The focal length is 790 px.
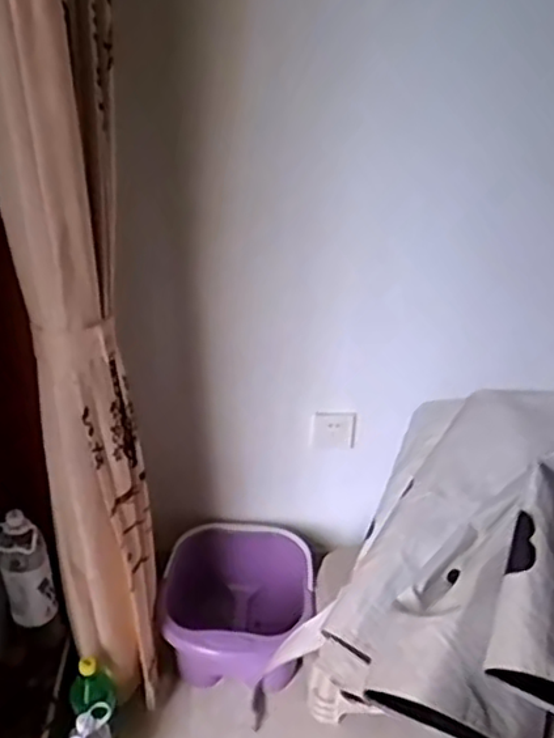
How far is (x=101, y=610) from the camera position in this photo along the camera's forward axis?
1.406 meters

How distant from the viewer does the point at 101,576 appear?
4.478 ft

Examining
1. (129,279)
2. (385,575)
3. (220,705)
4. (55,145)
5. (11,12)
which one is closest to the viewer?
(385,575)

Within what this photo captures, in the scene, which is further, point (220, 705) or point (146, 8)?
point (220, 705)

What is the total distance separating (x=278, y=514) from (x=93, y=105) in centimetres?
123.5

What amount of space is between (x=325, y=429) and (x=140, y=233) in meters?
0.588

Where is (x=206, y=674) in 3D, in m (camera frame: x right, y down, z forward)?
(-0.149, 0.648, 1.610)

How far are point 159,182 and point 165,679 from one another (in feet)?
3.362

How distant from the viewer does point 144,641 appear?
148.3cm

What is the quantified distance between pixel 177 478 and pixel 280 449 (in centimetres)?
32.4

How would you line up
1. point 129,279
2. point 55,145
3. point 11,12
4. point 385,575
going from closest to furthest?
point 385,575 < point 11,12 < point 55,145 < point 129,279

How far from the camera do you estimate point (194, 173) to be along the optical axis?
153.6cm

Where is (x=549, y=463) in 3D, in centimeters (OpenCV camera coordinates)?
(11.3, 4.0, 33.2)

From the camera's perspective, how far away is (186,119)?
1473 millimetres

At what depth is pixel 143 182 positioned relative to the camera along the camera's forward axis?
5.166 ft

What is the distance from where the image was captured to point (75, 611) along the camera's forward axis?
1.425 meters

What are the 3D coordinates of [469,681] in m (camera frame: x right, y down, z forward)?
(0.075, 0.123, 0.303)

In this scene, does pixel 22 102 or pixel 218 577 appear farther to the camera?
pixel 218 577

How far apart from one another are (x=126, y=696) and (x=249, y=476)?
643mm

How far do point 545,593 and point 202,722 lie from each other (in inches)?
54.80

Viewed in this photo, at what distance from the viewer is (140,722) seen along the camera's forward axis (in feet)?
5.087

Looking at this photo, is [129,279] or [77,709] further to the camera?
[129,279]

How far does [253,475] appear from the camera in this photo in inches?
78.05
